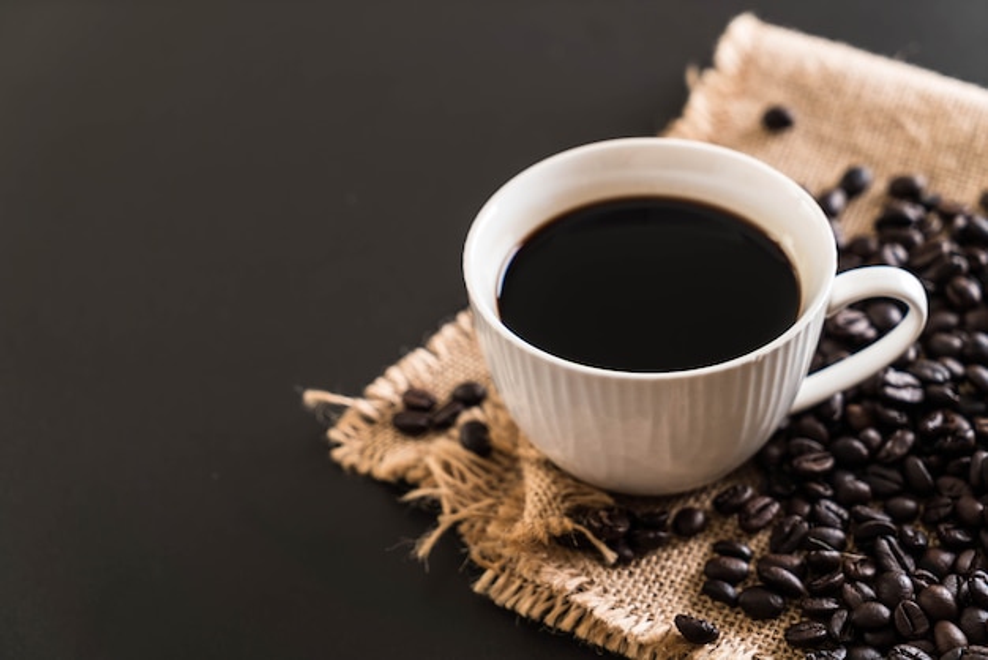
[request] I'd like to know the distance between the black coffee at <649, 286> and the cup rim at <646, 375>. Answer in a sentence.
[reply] I'd say 4.9 centimeters.
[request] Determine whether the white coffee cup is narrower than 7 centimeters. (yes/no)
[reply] no
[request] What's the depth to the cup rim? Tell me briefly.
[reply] About 45.9 centimeters.
